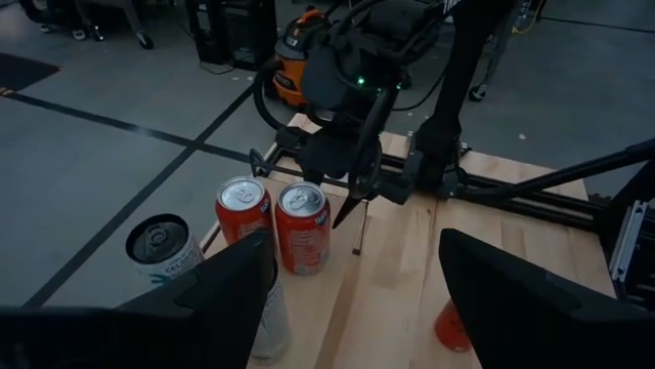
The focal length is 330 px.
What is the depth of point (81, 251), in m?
1.558
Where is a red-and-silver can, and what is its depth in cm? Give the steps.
Location: (242, 194)
Edges: (217, 216), (270, 199)
Size in pixels = sqrt((270 - 217)^2 + (216 - 199)^2) = 56 px
Real size: about 6.1 cm
Depth = focal length * real size / size in pixels = 330 * 6.1 / 56 = 35.9 cm
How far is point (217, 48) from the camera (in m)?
2.902
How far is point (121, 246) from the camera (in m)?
1.591
